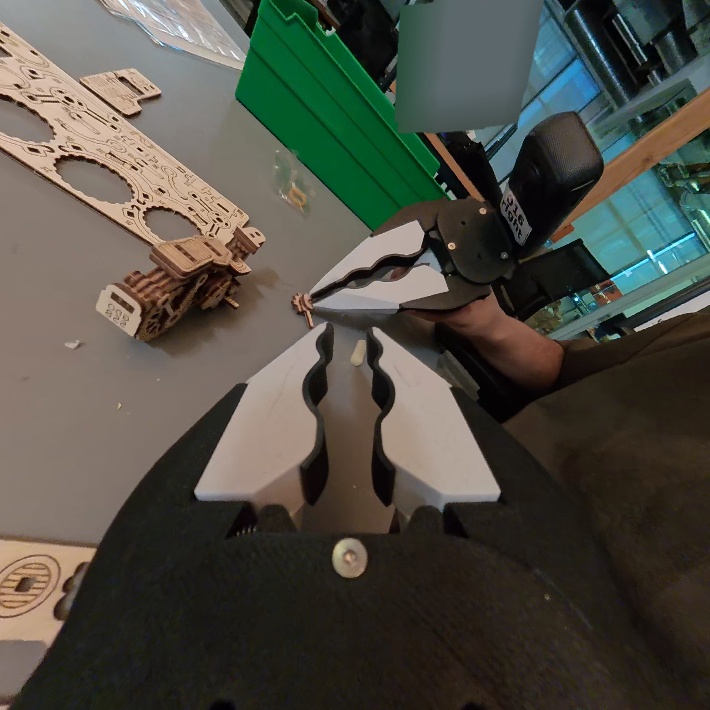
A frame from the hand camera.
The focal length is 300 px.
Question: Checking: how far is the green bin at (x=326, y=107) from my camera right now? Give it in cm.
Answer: 33.3cm

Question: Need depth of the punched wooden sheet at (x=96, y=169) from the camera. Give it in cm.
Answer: 17.2cm

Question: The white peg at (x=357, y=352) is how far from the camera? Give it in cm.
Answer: 24.3cm

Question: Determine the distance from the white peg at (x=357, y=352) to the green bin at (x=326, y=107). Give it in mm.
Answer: 291mm

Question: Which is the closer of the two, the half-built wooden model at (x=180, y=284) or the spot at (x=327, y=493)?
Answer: the half-built wooden model at (x=180, y=284)

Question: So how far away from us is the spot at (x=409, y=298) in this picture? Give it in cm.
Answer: 22.0cm

